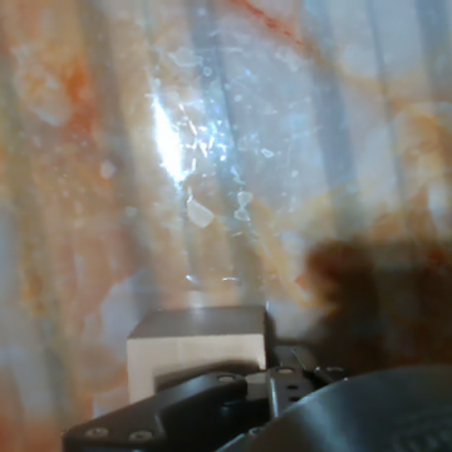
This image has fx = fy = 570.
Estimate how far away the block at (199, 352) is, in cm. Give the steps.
True size ≈ 4.6 cm
Opposite edges: (126, 358), (264, 348)
Size in the image = √((264 − 126)² + (358 − 348)²) = 138 px
Distance from the camera = focal length × true size ÷ size in the image = 570 × 4.6 ÷ 138 = 19.0 cm
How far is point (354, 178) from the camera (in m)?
0.233
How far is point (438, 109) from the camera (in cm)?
22.9
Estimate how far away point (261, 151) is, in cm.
23.7
